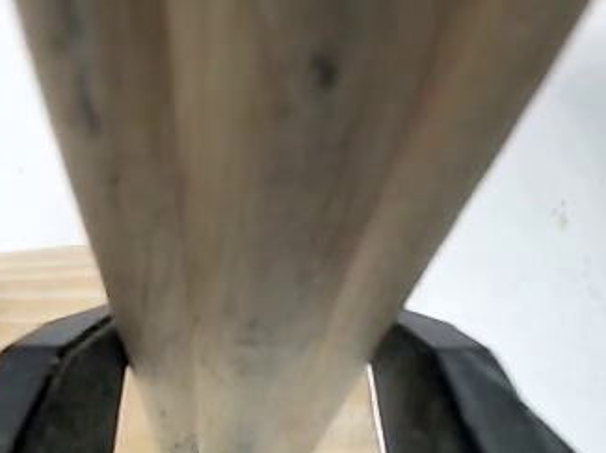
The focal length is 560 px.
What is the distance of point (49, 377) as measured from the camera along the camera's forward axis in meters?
0.063

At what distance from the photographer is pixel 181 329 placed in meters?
0.075

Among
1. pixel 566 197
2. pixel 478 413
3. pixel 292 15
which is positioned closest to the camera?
pixel 292 15

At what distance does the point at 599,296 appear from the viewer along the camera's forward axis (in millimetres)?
248

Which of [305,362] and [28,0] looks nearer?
[28,0]

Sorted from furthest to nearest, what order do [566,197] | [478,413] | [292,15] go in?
[566,197]
[478,413]
[292,15]

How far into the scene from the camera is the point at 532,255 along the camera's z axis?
26.6 cm

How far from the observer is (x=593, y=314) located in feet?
0.793

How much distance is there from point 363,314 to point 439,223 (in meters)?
0.018

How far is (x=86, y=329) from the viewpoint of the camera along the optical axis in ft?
0.240

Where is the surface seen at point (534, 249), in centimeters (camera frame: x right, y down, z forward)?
(10.3, 1.1, 26.8)

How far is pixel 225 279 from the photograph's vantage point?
0.213 ft

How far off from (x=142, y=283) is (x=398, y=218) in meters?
0.032

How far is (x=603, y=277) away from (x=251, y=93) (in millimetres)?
248

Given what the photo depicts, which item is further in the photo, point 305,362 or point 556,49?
point 305,362

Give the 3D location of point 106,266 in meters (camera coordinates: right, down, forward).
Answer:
(-0.024, 0.005, 0.068)

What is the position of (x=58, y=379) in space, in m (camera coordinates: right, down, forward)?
(-0.029, 0.018, 0.063)

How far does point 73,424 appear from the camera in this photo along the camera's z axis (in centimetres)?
6.6

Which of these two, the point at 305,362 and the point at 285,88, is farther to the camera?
the point at 305,362

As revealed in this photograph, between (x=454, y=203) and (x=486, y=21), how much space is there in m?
0.020

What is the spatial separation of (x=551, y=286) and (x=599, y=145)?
0.367ft

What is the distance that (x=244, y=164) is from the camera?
53 millimetres

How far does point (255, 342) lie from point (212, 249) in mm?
20
